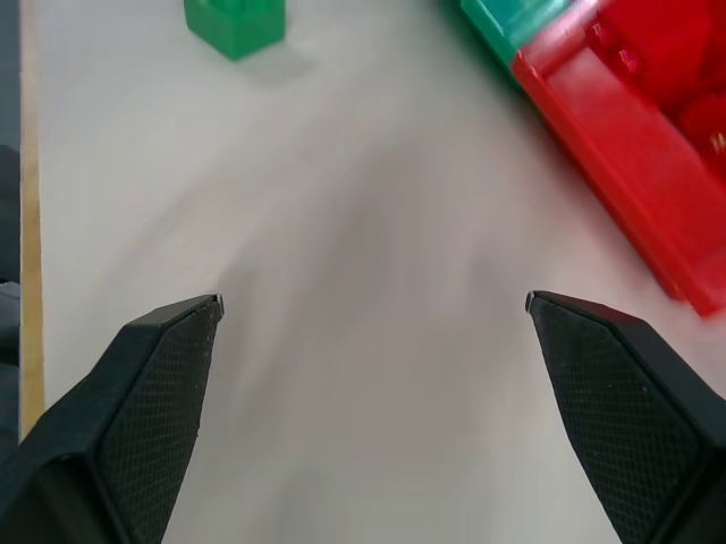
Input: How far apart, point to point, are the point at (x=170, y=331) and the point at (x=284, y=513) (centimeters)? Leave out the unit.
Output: 5.9
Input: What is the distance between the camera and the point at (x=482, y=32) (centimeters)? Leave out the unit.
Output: 19.2
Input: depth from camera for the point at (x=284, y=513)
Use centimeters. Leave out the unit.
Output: 10.7
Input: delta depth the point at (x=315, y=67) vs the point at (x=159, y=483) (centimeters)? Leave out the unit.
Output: 12.9
